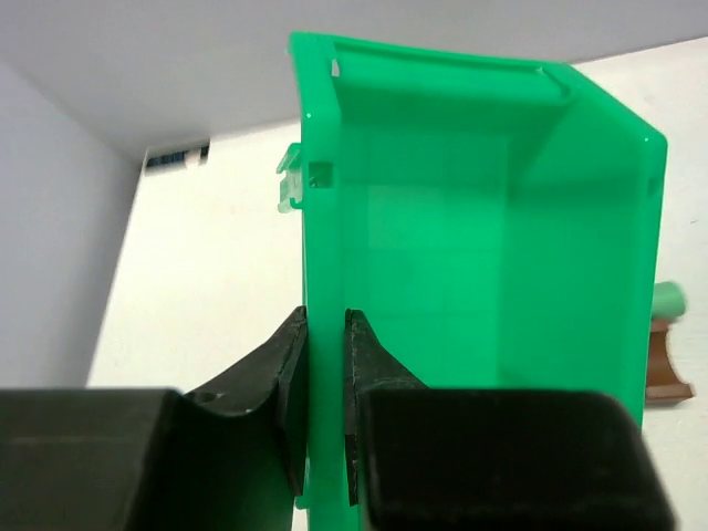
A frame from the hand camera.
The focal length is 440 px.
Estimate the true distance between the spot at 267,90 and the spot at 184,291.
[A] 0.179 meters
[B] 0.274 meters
B
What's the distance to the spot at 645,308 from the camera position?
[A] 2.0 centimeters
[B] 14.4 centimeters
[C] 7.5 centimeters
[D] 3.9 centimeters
B
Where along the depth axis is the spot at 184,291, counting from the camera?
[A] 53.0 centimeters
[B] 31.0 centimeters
A
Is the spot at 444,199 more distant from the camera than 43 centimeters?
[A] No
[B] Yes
A
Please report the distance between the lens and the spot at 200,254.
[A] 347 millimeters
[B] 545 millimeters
B
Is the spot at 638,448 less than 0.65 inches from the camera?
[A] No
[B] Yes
A
